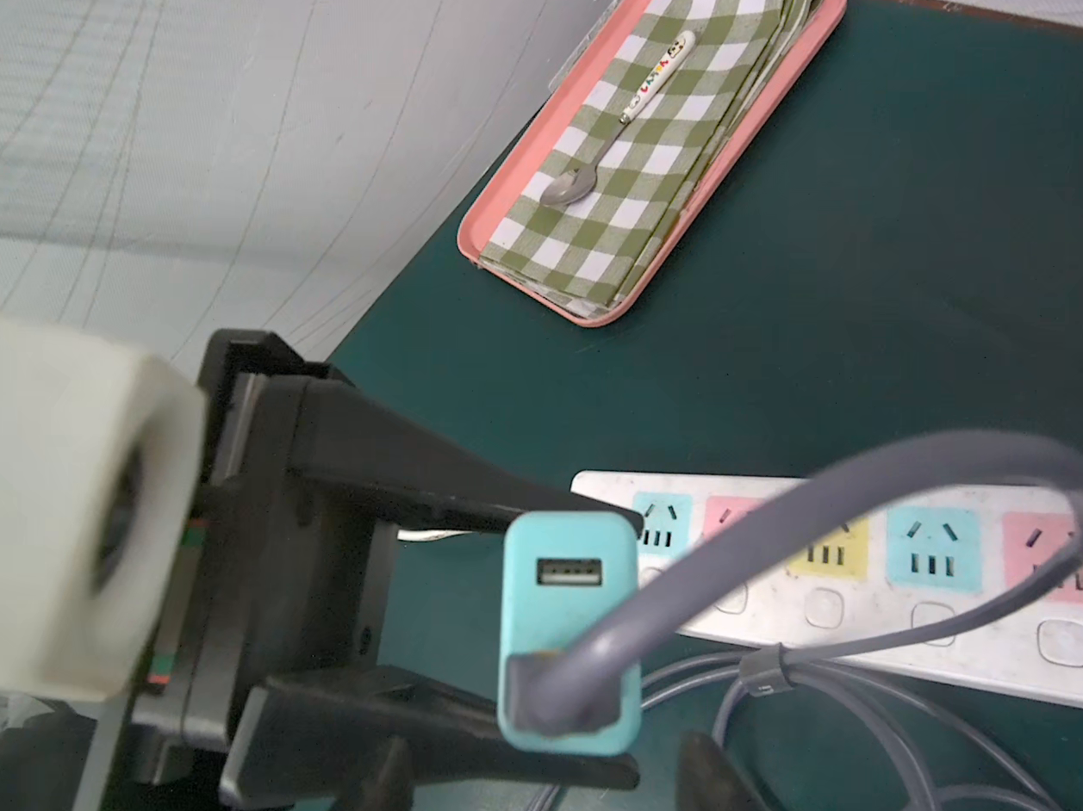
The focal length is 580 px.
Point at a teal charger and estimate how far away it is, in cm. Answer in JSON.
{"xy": [568, 554], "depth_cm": 10.5}
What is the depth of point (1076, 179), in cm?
31.7
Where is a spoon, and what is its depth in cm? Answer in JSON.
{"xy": [574, 184], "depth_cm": 49.5}
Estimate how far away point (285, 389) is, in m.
0.12
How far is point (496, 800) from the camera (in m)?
0.34
